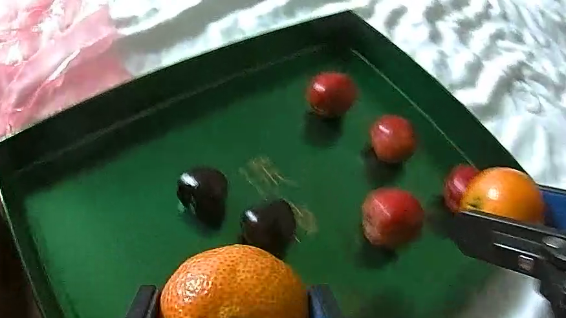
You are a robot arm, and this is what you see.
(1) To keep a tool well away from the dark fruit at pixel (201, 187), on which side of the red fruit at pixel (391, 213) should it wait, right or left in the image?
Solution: right
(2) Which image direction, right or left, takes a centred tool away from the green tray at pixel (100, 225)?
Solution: right
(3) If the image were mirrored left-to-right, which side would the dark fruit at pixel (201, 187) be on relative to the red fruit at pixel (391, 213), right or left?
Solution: right
